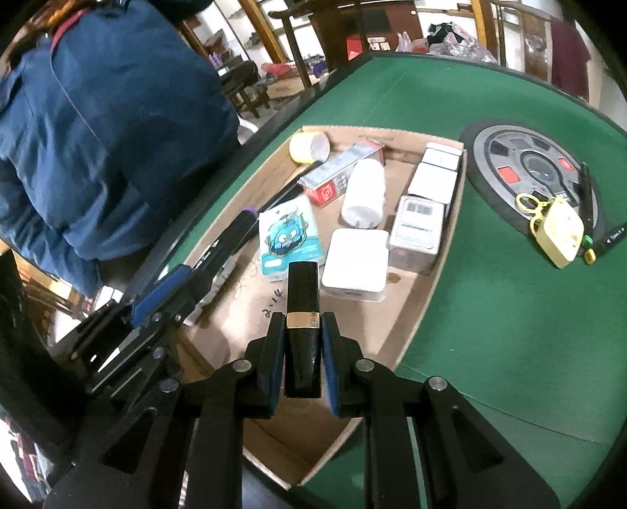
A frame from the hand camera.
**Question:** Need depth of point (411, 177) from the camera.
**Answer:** 22 centimeters.

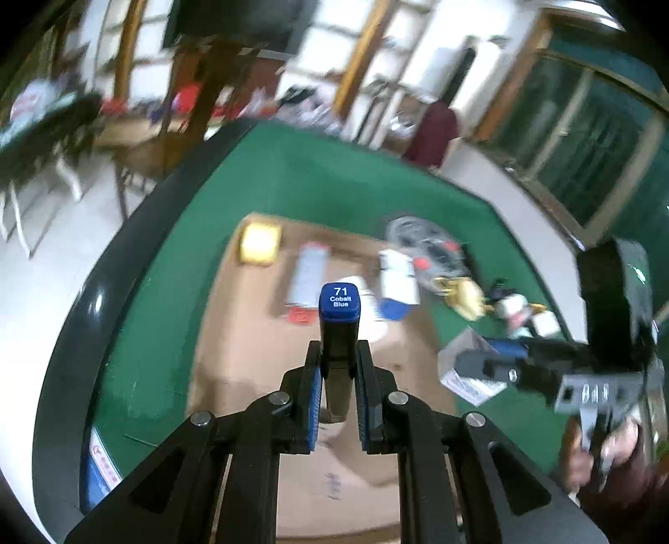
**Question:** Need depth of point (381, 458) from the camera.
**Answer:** 18 centimeters.

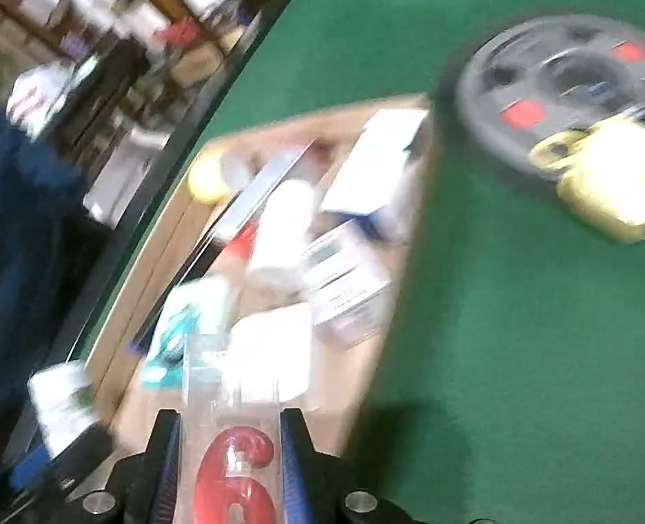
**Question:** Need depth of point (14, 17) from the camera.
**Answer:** 212 centimeters.

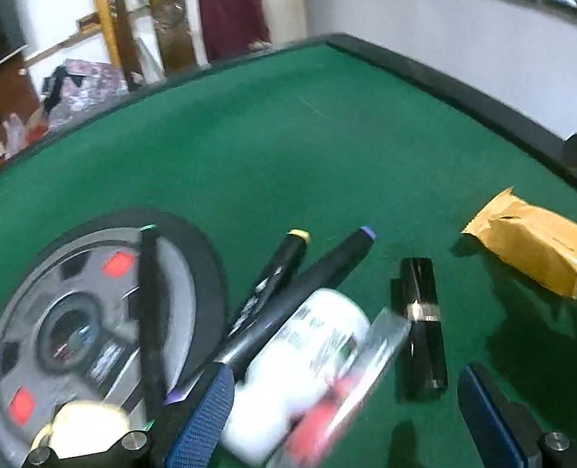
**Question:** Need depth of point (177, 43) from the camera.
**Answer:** 100 centimeters.

